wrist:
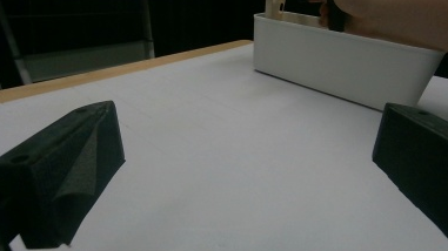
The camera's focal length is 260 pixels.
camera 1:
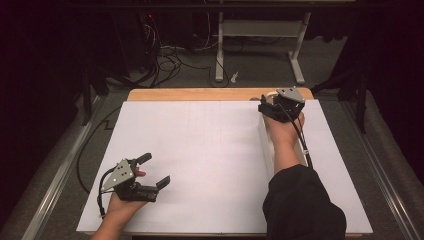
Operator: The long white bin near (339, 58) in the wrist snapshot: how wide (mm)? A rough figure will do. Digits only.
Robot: 89
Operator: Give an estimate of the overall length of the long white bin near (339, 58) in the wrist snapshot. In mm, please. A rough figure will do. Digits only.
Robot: 258
